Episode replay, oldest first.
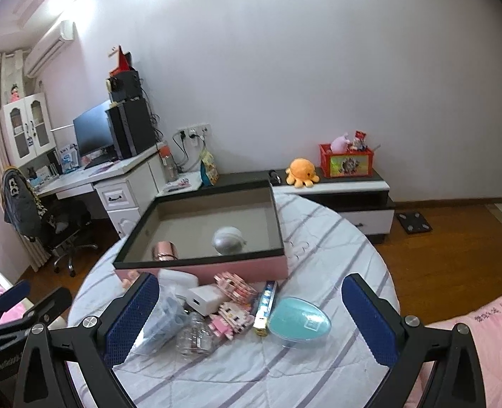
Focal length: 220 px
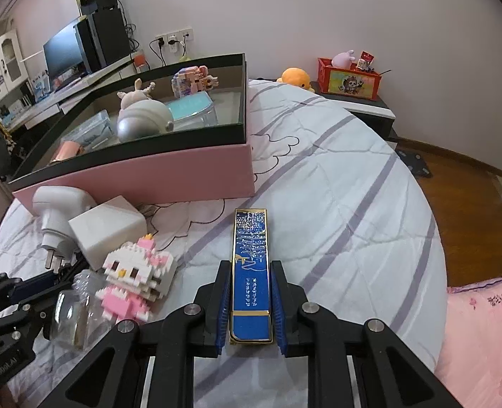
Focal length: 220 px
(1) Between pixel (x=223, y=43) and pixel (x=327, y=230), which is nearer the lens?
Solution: pixel (x=327, y=230)
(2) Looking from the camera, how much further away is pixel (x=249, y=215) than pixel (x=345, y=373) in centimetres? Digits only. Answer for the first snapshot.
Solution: 30.6
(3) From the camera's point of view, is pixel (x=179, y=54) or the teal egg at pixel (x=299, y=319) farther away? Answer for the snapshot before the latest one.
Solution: pixel (x=179, y=54)
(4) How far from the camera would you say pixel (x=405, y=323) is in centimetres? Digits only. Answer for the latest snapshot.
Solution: 8.9
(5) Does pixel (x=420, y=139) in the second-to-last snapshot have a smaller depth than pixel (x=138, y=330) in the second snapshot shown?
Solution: No.
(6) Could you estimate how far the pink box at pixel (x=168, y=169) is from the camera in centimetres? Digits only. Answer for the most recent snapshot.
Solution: 13.8
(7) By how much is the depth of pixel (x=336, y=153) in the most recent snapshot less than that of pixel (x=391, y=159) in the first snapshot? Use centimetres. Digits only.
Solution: 118.9
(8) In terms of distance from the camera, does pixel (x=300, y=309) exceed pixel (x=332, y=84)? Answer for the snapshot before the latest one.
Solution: No.
